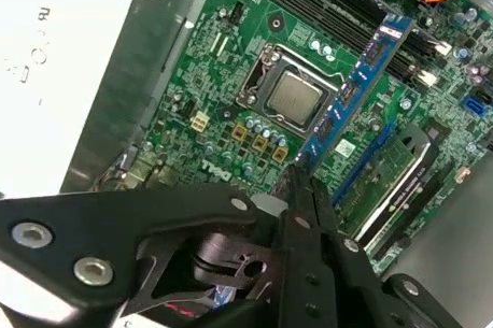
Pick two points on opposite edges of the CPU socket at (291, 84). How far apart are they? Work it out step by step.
Actual size ≈ 5.0 cm
Endpoints: (272, 120), (305, 59)
Size in pixels = sqrt((305 - 272)^2 + (120 - 59)^2) = 69 px
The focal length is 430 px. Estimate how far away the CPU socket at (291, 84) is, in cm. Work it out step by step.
Depth = focal length * actual size / size in pixels = 430 * 5.0 / 69 = 31.2 cm
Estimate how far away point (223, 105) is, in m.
0.328
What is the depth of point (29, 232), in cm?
7.4
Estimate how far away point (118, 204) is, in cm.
9.3
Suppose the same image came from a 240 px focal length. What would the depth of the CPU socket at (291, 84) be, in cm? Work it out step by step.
Depth = focal length * actual size / size in pixels = 240 * 5.0 / 69 = 17.4 cm
